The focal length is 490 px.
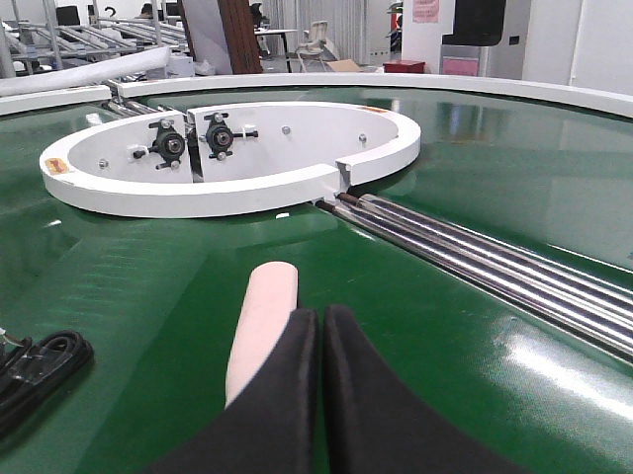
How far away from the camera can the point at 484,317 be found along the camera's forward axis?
0.416m

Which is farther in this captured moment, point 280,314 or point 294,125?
point 294,125

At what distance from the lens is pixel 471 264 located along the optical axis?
50.2cm

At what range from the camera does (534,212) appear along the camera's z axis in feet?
2.043

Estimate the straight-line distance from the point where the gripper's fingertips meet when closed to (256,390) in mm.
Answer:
41

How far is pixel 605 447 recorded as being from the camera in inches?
11.45

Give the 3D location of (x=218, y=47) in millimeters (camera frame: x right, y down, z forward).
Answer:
(-427, -745, 2117)

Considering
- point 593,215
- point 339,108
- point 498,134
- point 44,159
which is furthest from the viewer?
point 339,108

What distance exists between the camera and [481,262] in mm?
506

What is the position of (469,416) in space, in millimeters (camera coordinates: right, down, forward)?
(98, 127, 318)

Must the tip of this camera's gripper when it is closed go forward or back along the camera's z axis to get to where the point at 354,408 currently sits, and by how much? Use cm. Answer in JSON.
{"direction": "back", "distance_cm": 4.5}

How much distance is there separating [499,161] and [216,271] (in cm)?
54.5

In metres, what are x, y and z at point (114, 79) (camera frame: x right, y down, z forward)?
(-0.772, -0.537, 1.873)

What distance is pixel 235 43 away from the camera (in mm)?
2011

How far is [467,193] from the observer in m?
0.697

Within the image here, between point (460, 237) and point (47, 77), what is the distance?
1809mm

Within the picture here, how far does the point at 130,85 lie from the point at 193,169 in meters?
0.573

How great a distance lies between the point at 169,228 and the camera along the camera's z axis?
60.0cm

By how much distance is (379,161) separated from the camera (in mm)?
721

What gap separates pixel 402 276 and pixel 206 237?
0.237m

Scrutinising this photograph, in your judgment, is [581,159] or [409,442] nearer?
[409,442]

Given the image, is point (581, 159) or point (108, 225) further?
point (581, 159)

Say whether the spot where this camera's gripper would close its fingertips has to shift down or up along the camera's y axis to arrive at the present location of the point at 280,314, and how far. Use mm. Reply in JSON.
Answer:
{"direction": "down", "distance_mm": 35}

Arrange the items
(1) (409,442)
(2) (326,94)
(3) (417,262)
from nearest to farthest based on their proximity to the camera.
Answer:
(1) (409,442)
(3) (417,262)
(2) (326,94)

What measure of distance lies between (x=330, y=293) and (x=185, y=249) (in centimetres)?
18.9

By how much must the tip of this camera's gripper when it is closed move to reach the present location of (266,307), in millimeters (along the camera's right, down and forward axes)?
(-35, 31, 221)

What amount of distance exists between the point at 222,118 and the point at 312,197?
546 millimetres
